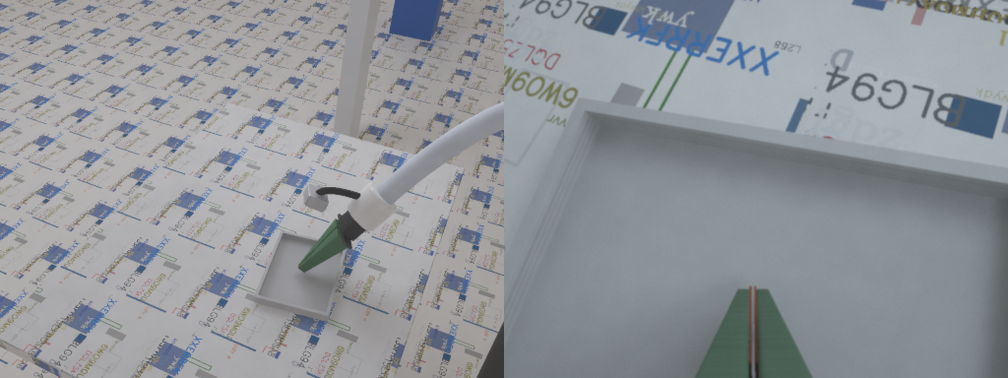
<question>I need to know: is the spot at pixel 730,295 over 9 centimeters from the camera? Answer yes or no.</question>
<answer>yes</answer>
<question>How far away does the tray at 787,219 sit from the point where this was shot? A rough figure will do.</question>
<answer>around 17 centimeters</answer>
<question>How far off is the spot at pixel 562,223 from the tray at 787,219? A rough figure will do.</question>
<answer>around 10 centimeters</answer>
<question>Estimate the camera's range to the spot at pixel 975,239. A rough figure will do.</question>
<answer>around 15 centimeters</answer>
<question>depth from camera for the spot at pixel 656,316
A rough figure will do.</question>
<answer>around 16 centimeters</answer>
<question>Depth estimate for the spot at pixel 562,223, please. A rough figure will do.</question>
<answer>around 18 centimeters</answer>
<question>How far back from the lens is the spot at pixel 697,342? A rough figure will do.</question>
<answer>around 16 centimeters</answer>
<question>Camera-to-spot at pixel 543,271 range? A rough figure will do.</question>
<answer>around 18 centimeters</answer>
